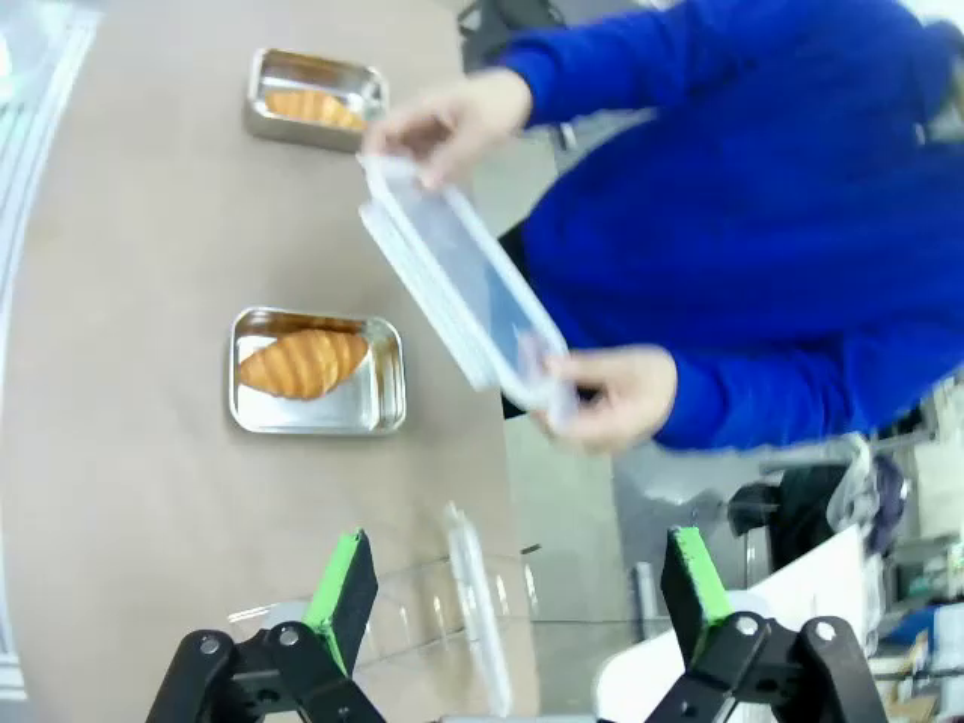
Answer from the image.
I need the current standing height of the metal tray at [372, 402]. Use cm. 4.2 cm
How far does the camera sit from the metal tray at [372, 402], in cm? 61.6 cm
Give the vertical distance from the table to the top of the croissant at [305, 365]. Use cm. 4.3 cm
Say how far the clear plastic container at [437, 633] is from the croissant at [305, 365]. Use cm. 33.5 cm
